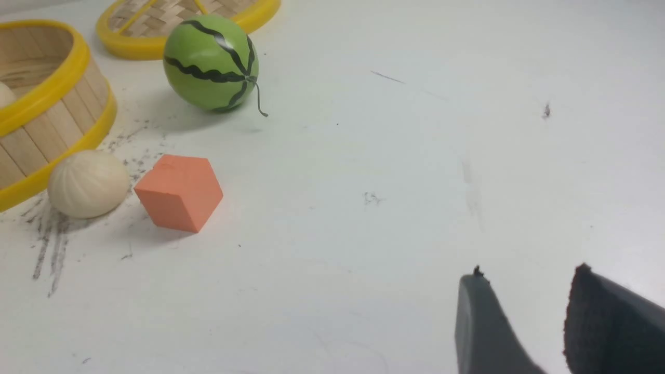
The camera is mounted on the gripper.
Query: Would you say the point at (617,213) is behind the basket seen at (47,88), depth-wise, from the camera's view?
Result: nope
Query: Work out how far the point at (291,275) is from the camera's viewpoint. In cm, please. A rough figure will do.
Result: 28 centimeters
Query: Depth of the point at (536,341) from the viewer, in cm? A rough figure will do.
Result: 23 centimeters
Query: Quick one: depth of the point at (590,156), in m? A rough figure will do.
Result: 0.32 meters
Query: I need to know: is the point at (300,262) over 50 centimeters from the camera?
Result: nope
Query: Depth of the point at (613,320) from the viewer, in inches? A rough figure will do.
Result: 3 inches
